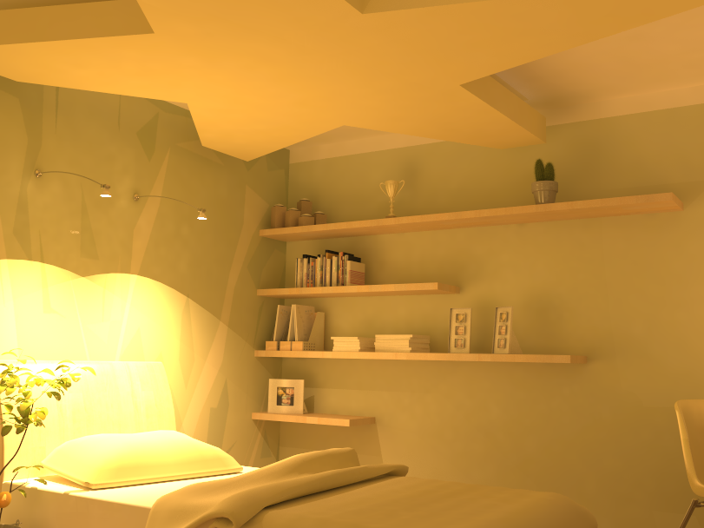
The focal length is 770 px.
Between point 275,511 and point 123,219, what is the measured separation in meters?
2.18

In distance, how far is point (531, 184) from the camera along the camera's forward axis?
4.25m

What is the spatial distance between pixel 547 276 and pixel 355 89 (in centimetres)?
164

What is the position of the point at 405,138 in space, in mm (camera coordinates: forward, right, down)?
(4981, 350, -815)

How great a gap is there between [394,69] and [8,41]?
1.58 meters

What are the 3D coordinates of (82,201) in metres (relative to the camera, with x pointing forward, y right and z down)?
(3.96, -1.39, -0.32)

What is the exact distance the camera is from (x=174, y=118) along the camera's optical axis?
4544mm

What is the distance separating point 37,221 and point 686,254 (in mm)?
3272

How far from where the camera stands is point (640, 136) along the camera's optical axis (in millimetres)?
4172

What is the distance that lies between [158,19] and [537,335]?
2679mm

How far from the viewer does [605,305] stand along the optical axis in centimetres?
418

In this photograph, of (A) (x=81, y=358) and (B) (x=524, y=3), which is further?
(A) (x=81, y=358)

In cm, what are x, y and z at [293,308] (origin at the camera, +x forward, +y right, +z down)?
(498, -38, 29)

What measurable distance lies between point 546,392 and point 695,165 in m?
1.45

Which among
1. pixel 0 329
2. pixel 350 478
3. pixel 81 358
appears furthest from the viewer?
pixel 81 358

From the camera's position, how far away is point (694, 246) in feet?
13.0

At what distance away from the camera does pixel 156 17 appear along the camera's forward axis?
2.81 metres

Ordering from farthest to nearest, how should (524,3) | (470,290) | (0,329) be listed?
(470,290), (0,329), (524,3)

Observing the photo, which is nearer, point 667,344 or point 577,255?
point 667,344

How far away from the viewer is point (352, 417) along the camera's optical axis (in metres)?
4.81

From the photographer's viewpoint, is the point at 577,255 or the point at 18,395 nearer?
the point at 18,395

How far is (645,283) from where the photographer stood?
13.4ft

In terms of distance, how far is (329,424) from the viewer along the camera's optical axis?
4.68m
